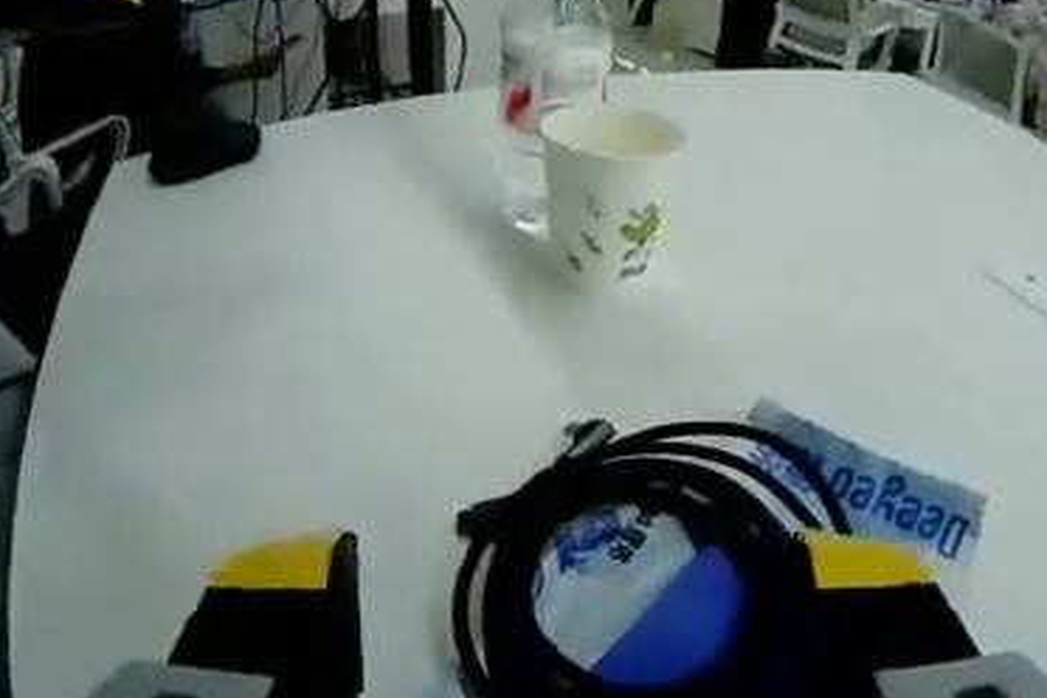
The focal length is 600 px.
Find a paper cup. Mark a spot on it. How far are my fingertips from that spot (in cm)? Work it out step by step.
Where the fingertips would meet: at (619, 529), depth: about 12.8 cm
Paper cup: at (623, 184), depth: about 25.8 cm
Forward = object depth - fingertip depth = 25.8 - 12.8 = 13.0 cm
Right of the fingertips: about 1.2 cm
Down from the fingertips: about -10.0 cm
Distance = sqrt(forward^2 + right^2 + down^2) = sqrt(13.0^2 + 1.2^2 + (-10.0)^2) = 16.4 cm
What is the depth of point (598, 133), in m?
0.295
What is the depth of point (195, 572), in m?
0.154
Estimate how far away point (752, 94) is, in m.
0.656
